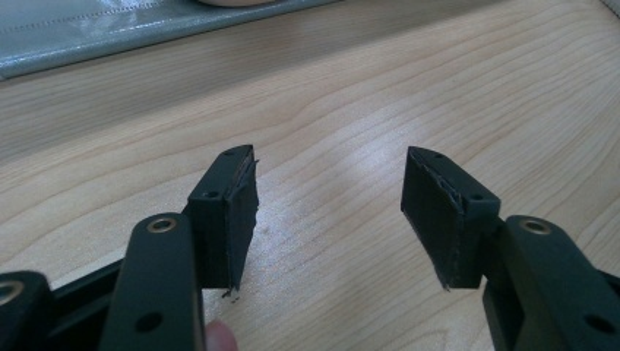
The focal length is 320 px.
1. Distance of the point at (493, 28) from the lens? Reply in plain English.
Roughly 257 millimetres from the viewpoint.
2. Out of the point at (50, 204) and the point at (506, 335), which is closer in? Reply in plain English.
The point at (506, 335) is closest.
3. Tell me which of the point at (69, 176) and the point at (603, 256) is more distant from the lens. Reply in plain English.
Farther: the point at (603, 256)
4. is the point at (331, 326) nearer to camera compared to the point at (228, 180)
no
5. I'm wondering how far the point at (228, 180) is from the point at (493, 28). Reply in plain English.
Just about 271 millimetres.
